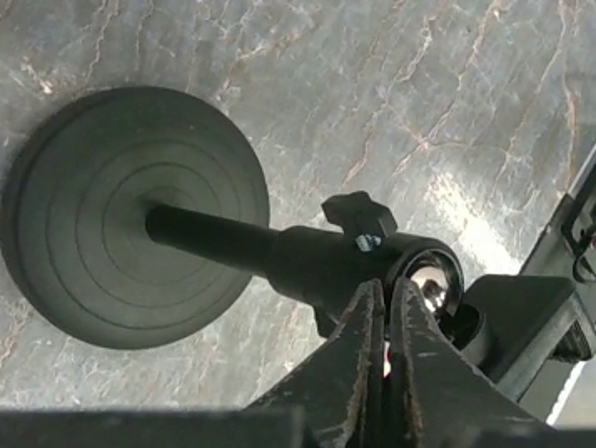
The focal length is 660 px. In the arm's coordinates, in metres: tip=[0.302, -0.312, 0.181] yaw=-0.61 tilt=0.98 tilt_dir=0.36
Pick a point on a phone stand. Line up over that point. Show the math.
Phone stand: at (127, 213)
Where the gripper would land: (160, 222)
Gap right in the picture: about -0.007 m
Gap up in the picture: about 0.003 m
Picture right, in the arm's axes = (cos(yaw), sin(yaw)) = (cos(-0.61), sin(-0.61)) = (0.820, -0.573)
Picture up, in the arm's axes = (-sin(yaw), cos(yaw)) = (0.573, 0.820)
Move = gap right * picture right + gap up * picture up = -0.007 * (0.820, -0.573) + 0.003 * (0.573, 0.820) = (-0.004, 0.006) m
Target = tip + move = (0.302, -0.312) + (-0.004, 0.006) = (0.298, -0.306) m
Distance to move = sqrt((-0.004)^2 + 0.006^2) = 0.007 m
Lined up before the move (within 0.02 m)? 0.007 < 0.02, so yes
